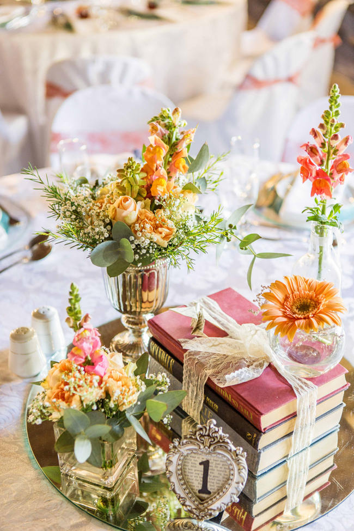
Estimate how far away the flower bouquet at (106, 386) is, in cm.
77.6
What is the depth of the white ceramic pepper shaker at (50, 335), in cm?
114.5
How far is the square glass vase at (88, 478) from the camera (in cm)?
84.9
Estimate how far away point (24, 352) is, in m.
1.086
